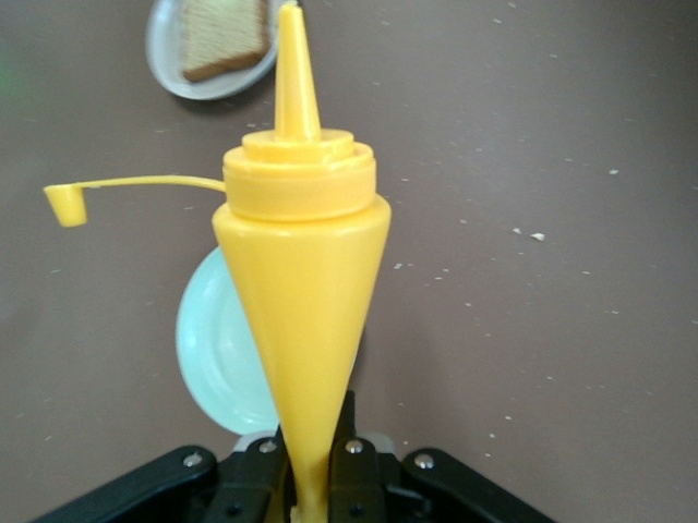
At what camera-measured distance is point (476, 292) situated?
14.32 inches

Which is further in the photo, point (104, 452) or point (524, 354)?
point (104, 452)

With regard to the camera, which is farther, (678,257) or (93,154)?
(93,154)

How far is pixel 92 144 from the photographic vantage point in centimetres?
56.4

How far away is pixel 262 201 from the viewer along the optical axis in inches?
3.57

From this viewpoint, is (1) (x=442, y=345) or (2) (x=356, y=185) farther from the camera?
(1) (x=442, y=345)

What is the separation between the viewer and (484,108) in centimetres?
38.6

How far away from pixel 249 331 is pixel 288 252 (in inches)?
14.30

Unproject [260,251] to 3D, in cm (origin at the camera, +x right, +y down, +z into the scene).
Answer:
(-1.9, -0.3, 9.0)

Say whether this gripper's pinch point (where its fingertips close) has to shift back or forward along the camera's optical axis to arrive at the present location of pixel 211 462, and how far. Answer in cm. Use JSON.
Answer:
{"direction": "back", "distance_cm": 5.3}

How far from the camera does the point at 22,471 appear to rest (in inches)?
20.44

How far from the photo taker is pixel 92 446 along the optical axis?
0.488m

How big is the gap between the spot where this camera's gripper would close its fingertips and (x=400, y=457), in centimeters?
23.5

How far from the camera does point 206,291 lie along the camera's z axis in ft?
1.463

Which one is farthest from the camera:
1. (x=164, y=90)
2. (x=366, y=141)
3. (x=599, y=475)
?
(x=164, y=90)

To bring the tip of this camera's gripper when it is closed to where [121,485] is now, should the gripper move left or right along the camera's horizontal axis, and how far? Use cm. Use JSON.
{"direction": "left", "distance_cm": 4.4}

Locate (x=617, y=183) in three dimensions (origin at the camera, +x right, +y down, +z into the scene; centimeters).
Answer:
(21.5, -6.5, 33.8)

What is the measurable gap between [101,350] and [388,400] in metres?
0.358

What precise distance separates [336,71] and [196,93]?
168mm

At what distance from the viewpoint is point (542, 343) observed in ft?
1.115

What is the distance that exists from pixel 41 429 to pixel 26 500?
0.083m

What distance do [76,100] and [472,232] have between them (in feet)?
1.891

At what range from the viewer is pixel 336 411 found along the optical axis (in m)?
0.117

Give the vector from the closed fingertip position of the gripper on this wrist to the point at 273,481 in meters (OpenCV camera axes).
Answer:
(-0.008, -0.007, -0.063)

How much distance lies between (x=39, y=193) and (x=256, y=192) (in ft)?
2.142

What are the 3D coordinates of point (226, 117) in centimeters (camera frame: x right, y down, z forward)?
(-14.7, -17.1, 49.2)

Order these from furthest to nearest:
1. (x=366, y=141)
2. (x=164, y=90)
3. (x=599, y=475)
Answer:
(x=164, y=90) > (x=366, y=141) > (x=599, y=475)
